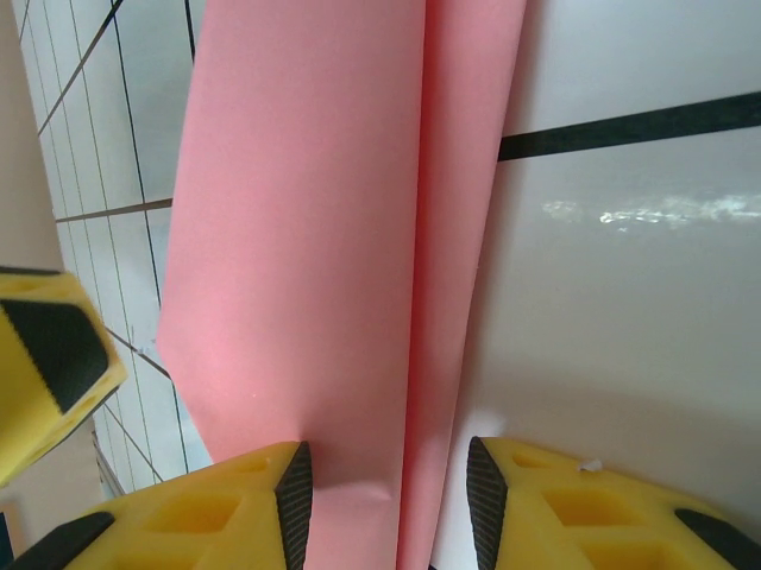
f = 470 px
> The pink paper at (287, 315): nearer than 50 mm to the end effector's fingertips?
yep
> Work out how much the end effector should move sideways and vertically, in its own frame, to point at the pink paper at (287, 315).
22 mm left, 23 mm up
